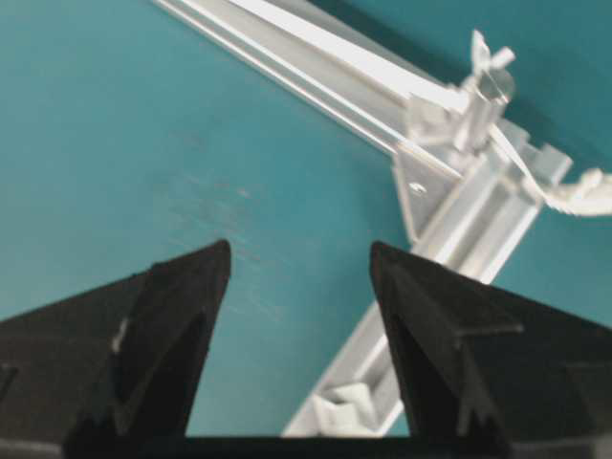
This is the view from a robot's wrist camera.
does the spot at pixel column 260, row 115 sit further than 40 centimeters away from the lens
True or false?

false

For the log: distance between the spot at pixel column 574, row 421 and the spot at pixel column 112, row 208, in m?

0.262 meters

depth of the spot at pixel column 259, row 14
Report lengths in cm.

28.4 centimeters

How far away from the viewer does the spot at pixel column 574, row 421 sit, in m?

0.065 meters

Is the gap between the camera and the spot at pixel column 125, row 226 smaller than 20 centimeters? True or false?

false

